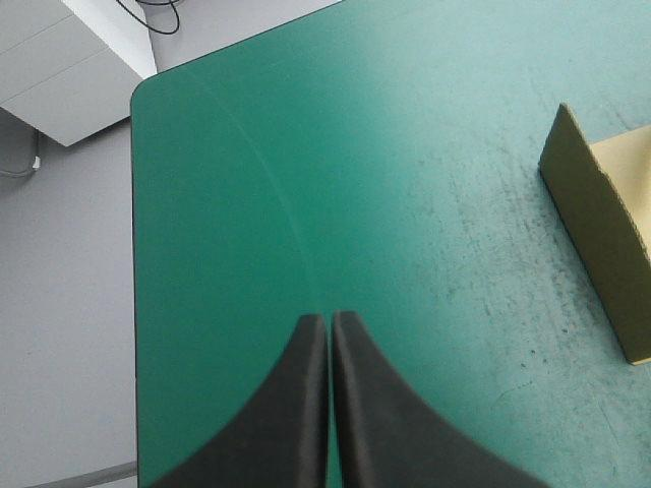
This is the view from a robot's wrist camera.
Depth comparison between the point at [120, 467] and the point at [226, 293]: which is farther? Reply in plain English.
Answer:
In this photo, of the point at [120, 467] and the point at [226, 293], the more distant one is the point at [120, 467].
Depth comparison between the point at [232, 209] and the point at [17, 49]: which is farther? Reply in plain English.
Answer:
In this photo, of the point at [232, 209] and the point at [17, 49], the more distant one is the point at [17, 49].
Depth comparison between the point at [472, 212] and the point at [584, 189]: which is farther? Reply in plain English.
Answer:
In this photo, of the point at [472, 212] and the point at [584, 189], the more distant one is the point at [472, 212].
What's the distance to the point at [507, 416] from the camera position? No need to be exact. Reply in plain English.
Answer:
Relative to the camera, the point at [507, 416] sits at a depth of 39 cm.
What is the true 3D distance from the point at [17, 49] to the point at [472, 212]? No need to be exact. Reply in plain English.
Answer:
The distance from the point at [17, 49] to the point at [472, 212] is 139 cm.
